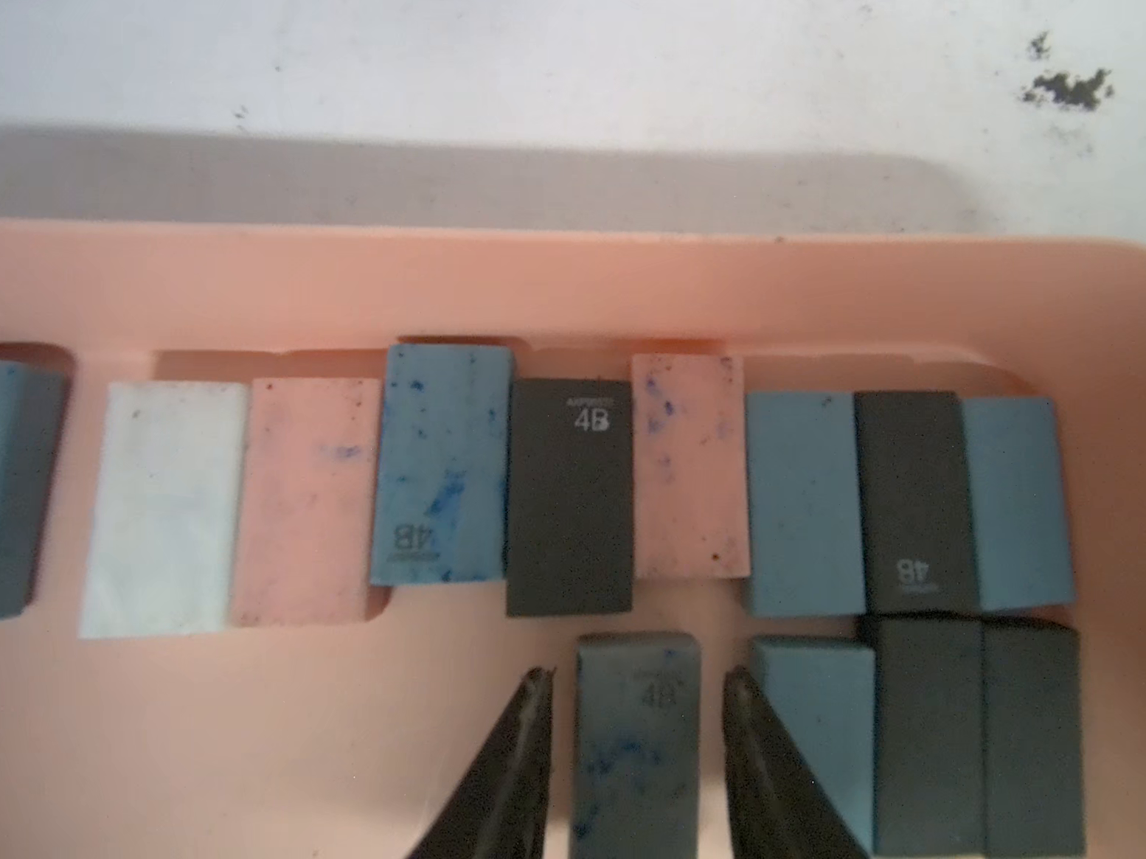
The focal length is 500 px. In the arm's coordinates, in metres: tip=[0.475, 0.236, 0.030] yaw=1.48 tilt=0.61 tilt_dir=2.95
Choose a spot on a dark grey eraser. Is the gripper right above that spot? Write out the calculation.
Dark grey eraser: at (639, 741)
Going straight down, the gripper lands at: (641, 695)
Gap right in the picture ≈ 0.000 m
Gap up in the picture ≈ -0.006 m
Picture right, in the arm's axes = (cos(yaw), sin(yaw)) = (cos(1.48), sin(1.48)) = (0.091, 0.996)
Picture up, in the arm's axes = (-sin(yaw), cos(yaw)) = (-0.996, 0.091)
Move = gap right · picture right + gap up · picture up = 0.000 · (0.091, 0.996) + (-0.006) · (-0.996, 0.091) = (0.006, -0.001) m
New position = tip + move = (0.475, 0.236) + (0.006, -0.001) = (0.481, 0.235) m
Distance to move = √(0.006² + (-0.001)²) = 0.006 m
Lined up (within 0.02 m)? 0.006 < 0.02, so yes
